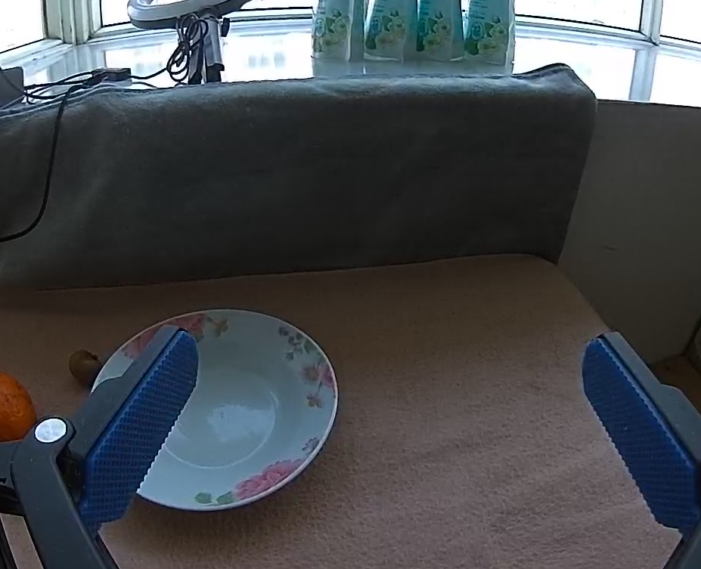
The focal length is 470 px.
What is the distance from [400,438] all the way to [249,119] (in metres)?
0.262

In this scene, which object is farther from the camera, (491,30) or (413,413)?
(491,30)

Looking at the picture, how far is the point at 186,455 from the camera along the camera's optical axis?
290 mm

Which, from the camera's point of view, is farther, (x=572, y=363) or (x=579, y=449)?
(x=572, y=363)

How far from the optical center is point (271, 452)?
0.290 meters

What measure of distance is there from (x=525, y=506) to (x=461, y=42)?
0.497m

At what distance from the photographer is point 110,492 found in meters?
0.074

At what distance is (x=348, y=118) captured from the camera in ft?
1.166

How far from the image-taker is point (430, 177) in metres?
0.396

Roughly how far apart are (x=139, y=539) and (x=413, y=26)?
55.7 centimetres

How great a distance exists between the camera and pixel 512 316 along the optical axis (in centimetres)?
39.9

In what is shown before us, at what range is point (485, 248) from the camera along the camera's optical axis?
0.456 metres

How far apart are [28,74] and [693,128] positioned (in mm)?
1088

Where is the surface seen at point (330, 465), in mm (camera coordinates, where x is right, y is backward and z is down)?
(-15, -292, 120)

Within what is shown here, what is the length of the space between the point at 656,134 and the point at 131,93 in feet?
1.697

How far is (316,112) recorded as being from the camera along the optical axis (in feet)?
1.147

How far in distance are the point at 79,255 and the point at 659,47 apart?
1.469 m

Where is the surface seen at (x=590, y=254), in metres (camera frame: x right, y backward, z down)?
(0.275, -0.486, -0.027)

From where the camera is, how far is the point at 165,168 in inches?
13.76

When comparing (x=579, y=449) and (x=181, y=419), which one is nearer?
(x=579, y=449)

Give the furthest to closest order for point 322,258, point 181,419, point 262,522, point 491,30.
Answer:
point 491,30
point 322,258
point 181,419
point 262,522

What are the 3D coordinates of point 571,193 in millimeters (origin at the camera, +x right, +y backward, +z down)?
(218, -419, -84)

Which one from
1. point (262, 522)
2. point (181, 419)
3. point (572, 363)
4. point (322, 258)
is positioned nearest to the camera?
point (262, 522)
